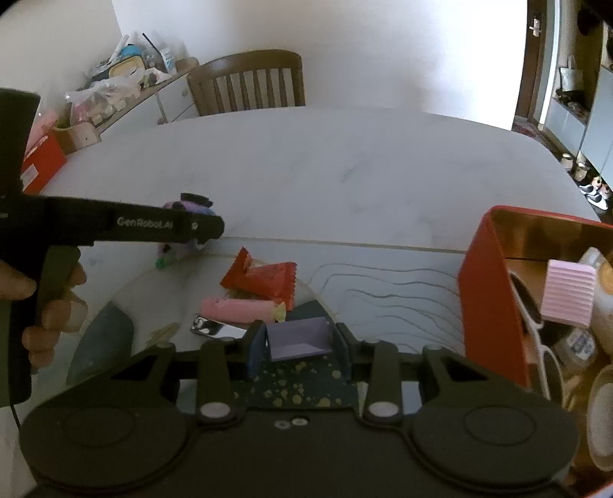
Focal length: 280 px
how far away is the shiny metal clip at (211, 328) from the camera in this shot
Use cm.
19cm

Which would the camera see as farther away: the dark round tray at (104, 333) or the red storage box at (487, 291)?
The dark round tray

Which one is more distant from the lens: the cluttered sideboard at (115, 88) or the small purple open box at (299, 339)?
The cluttered sideboard

Looking at this photo, what's the depth of point (420, 250), in cm?
21cm

